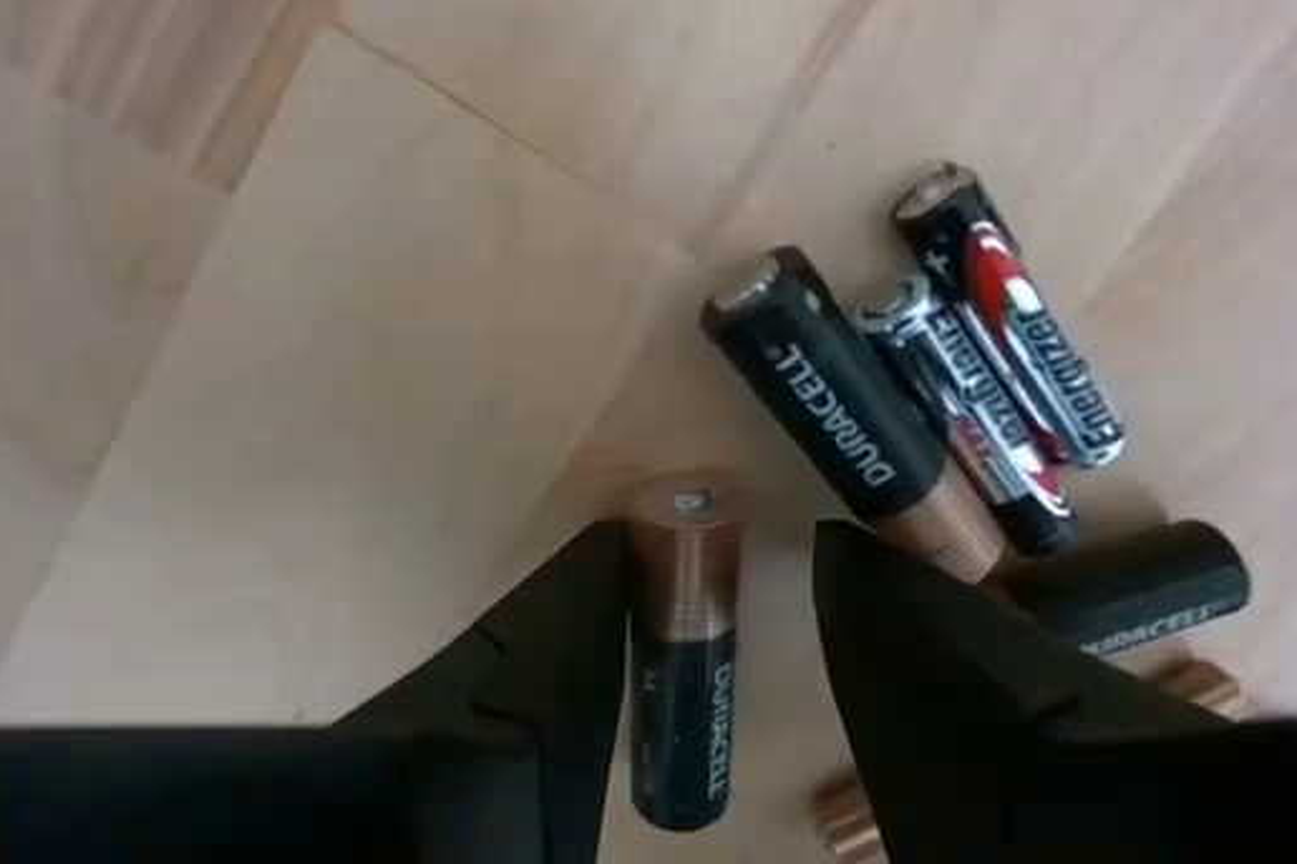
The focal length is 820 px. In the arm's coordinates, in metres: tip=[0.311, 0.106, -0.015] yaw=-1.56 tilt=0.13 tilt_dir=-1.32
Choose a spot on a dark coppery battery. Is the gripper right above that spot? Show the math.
Dark coppery battery: pixel (681, 515)
Where the gripper would land: (718, 553)
Gap right in the picture ≈ -0.007 m
Gap up in the picture ≈ 0.012 m
Picture right, in the arm's axes = (cos(yaw), sin(yaw)) = (cos(-1.56), sin(-1.56)) = (0.011, -1.000)
Picture up, in the arm's axes = (-sin(yaw), cos(yaw)) = (1.000, 0.011)
Move = gap right · picture right + gap up · picture up = -0.007 · (0.011, -1.000) + 0.012 · (1.000, 0.011) = (0.012, 0.007) m
Target = tip + move = (0.311, 0.106) + (0.012, 0.007) = (0.323, 0.113) m
Distance to move = √(0.012² + 0.007²) = 0.014 m
Lined up (within 0.02 m)? 0.014 < 0.02, so yes
